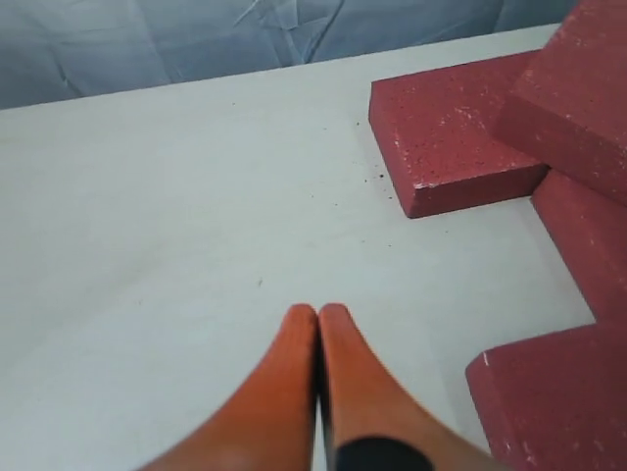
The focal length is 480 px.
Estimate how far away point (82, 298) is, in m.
0.381
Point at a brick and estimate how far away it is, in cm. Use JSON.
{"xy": [434, 117], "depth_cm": 40.4}
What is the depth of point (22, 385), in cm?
34.8
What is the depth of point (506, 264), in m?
0.390
